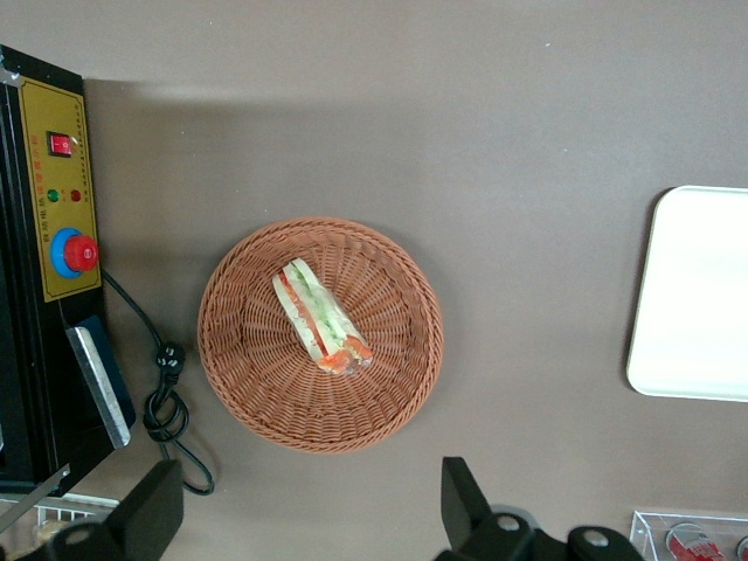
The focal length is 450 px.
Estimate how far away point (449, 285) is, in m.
0.575
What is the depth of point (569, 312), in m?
0.574
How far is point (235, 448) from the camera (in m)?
0.630
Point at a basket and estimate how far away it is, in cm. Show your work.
Pixel: (305, 408)
Opposite edges: (199, 335), (442, 335)
Size in the image = 442 − 199 = 243 px
Physical size ≈ 29.2 cm
Depth = focal length × physical size / size in the image = 450 × 29.2 / 243 = 54.1 cm
